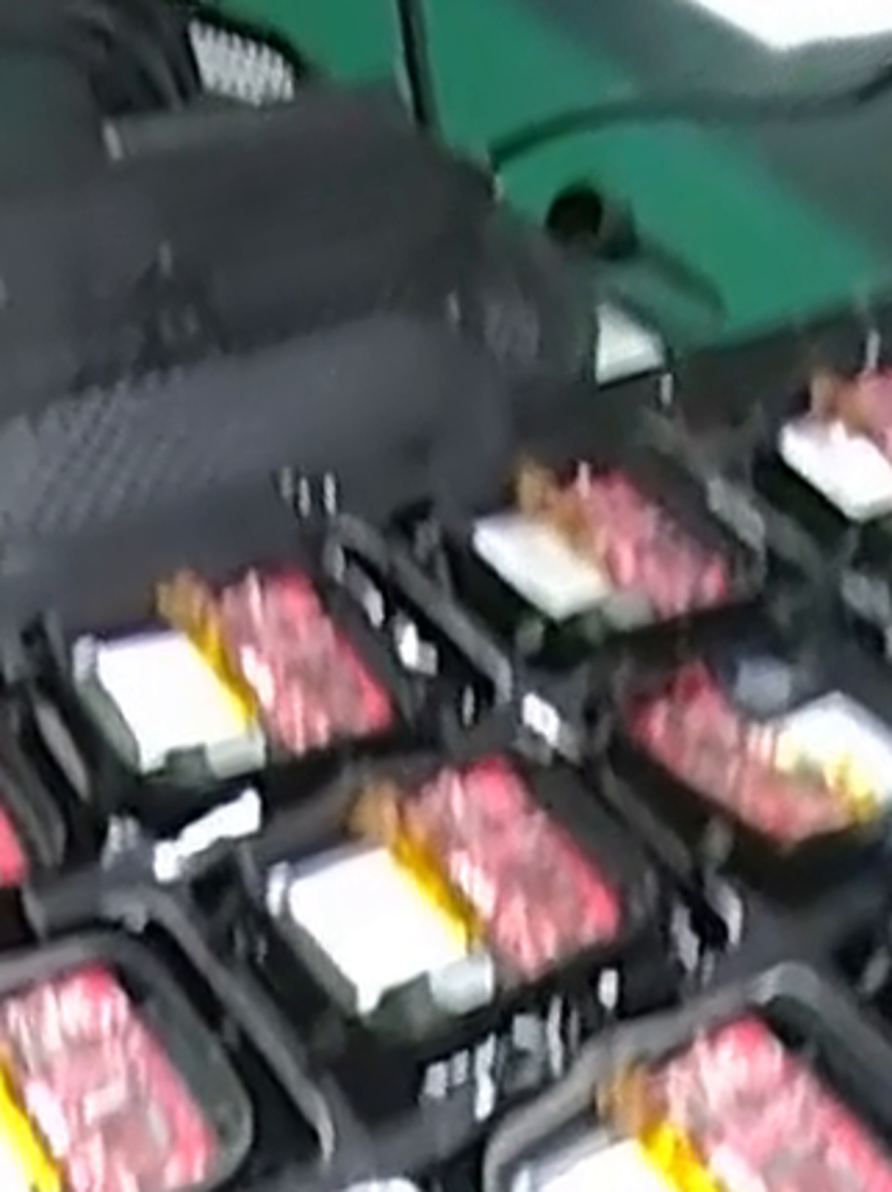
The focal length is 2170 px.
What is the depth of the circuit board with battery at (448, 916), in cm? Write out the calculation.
Edges: (298, 963), (603, 812)
True size ≈ 4.0 cm
Size in pixels = √((603 − 298)² + (963 − 812)²) = 340 px
Depth = focal length × true size / size in pixels = 2170 × 4.0 / 340 = 25.5 cm
